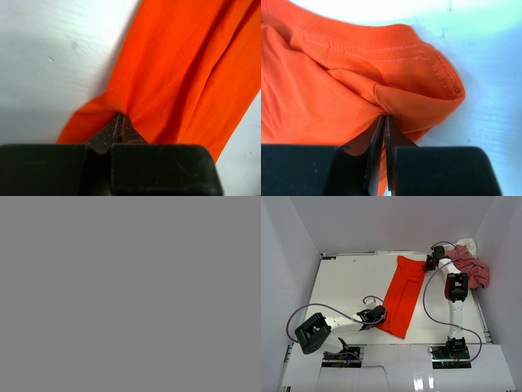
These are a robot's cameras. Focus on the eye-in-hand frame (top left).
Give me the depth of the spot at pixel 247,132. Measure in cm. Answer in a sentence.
The spot at pixel 247,132 appears at a camera distance of 24.5 cm.

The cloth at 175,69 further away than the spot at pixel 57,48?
Yes

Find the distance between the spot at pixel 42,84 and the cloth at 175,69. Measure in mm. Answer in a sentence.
From the spot at pixel 42,84 to the cloth at 175,69 it is 115 mm.

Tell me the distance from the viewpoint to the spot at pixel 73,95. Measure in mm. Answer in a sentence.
The distance from the camera to the spot at pixel 73,95 is 126 mm.

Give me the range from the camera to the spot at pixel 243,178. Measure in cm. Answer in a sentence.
In camera coordinates, the spot at pixel 243,178 has a depth of 28.3 cm.

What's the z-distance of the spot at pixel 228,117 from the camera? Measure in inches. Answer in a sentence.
Measured from the camera, the spot at pixel 228,117 is 8.5 in away.

